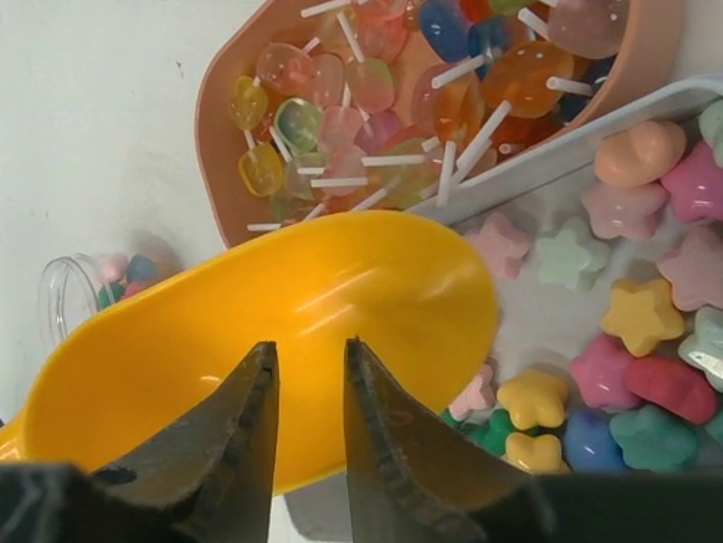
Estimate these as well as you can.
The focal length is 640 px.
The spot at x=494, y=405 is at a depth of 235 mm.
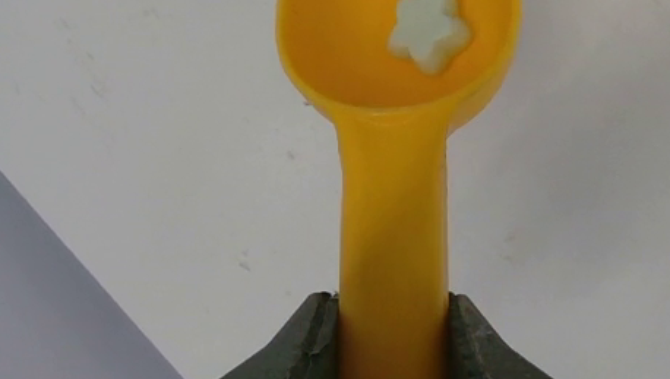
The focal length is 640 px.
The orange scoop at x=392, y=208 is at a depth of 127 mm.
